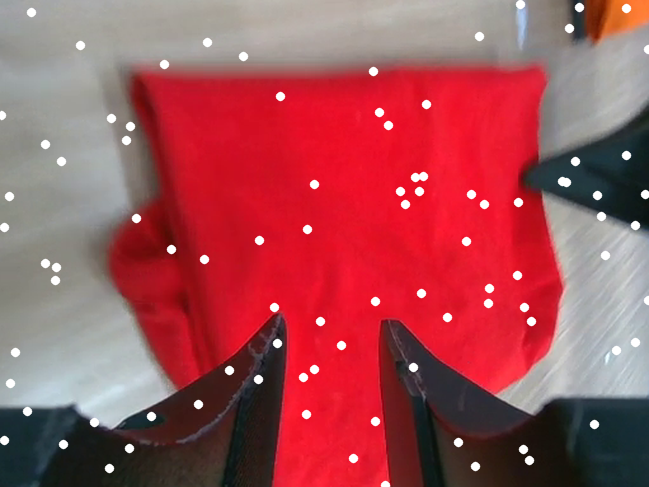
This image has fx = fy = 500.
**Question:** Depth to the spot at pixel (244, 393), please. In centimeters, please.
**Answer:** 8.8 centimetres

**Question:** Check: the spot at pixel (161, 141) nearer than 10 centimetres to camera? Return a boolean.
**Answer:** False

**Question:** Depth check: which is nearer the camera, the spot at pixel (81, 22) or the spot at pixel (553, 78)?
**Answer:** The spot at pixel (81, 22)

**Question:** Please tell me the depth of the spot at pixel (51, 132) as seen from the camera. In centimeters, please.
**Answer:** 16.2 centimetres

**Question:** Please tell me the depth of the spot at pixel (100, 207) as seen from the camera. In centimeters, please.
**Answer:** 17.3 centimetres

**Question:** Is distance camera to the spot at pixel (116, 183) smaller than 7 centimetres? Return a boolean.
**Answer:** False

